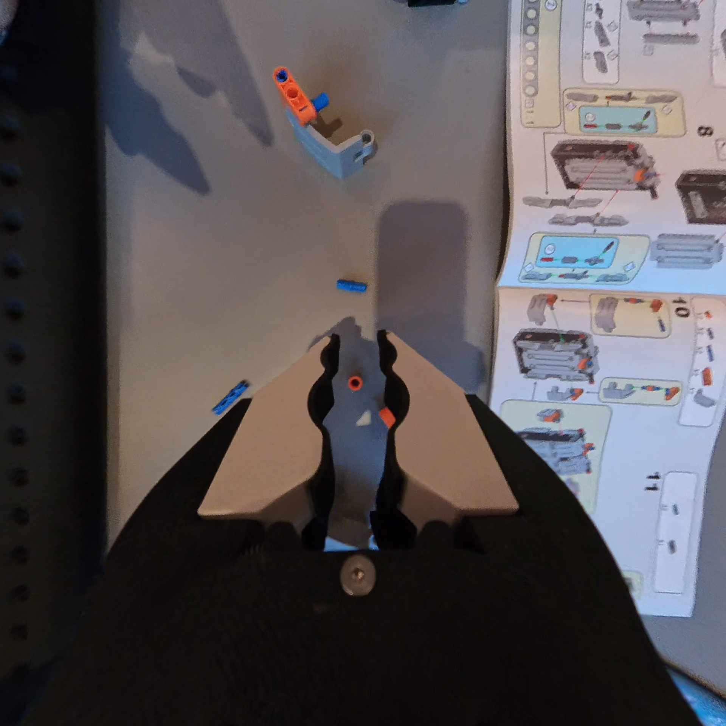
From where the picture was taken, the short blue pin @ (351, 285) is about 6.5 inches away.
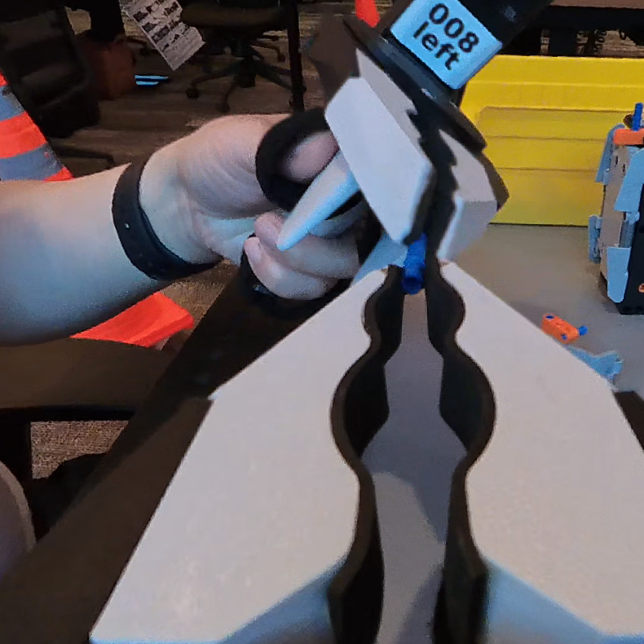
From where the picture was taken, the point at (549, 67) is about 25.4 inches away.
